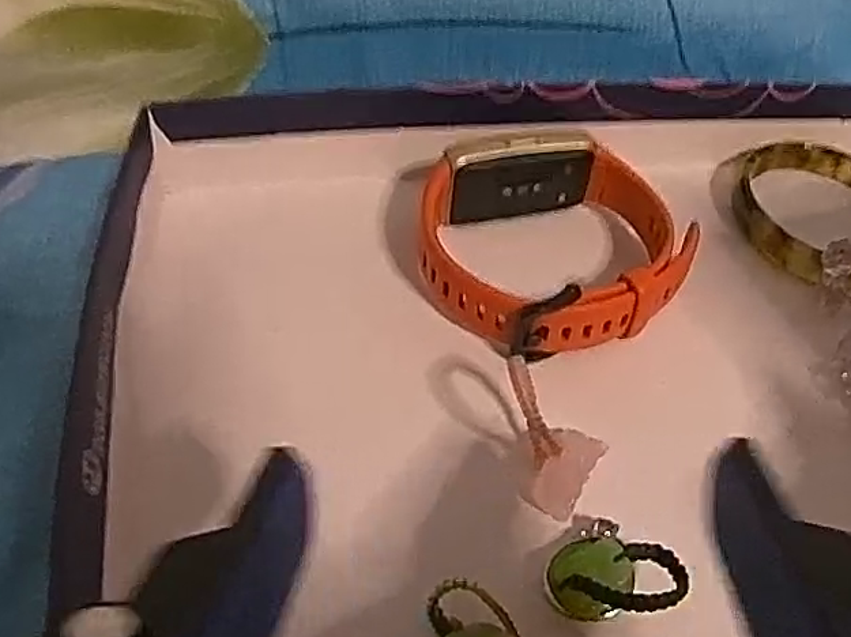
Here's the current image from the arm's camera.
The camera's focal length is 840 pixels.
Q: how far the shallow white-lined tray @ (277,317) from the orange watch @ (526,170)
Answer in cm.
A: Around 7.6 cm, point to point.
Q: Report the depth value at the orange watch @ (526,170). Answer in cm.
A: The orange watch @ (526,170) sits about 22.4 cm away.
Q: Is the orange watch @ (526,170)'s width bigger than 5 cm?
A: yes
